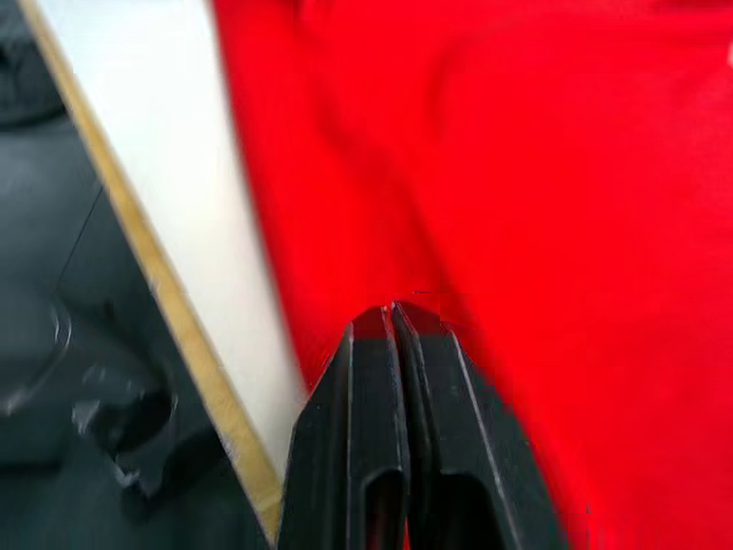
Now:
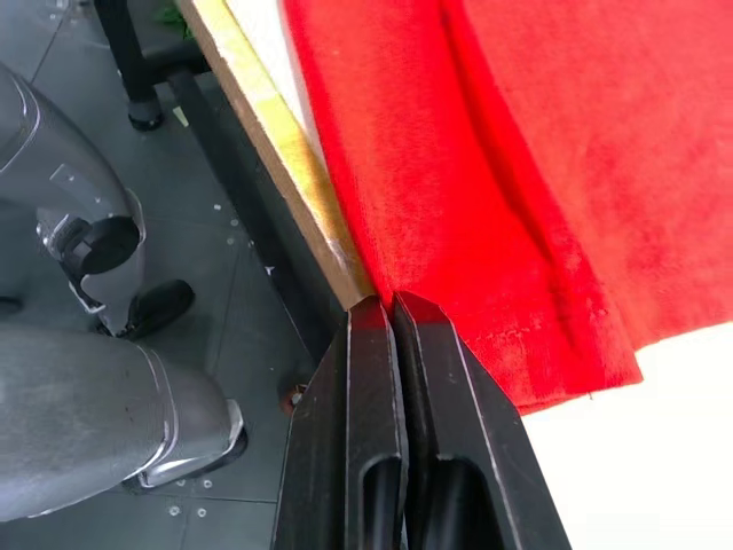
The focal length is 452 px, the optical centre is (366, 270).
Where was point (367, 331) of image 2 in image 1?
on the gripper
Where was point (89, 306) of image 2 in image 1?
[125, 473]
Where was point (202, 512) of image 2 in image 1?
out of view
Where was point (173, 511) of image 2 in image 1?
out of view
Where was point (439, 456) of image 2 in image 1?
on the gripper
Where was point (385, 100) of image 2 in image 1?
hidden
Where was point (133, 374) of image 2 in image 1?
out of view
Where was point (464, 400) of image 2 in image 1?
on the gripper
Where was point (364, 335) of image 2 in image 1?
on the gripper
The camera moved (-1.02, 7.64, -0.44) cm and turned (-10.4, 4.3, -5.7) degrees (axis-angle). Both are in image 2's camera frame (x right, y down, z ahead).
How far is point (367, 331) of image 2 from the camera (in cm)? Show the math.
Match in image 1: it moves with the camera, so can't triangulate
Depth by eye ~ 7.8 cm
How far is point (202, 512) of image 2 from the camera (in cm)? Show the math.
Match in image 1: out of view, so can't triangulate
Depth by eye ~ 71.9 cm
